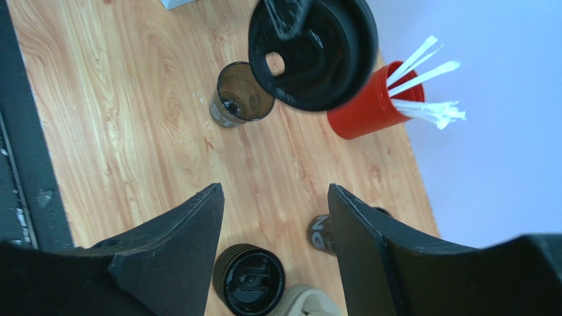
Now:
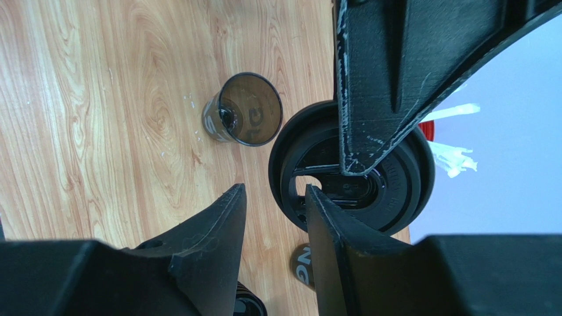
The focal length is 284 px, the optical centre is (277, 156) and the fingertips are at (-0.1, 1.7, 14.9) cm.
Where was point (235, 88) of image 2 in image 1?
[233, 80]
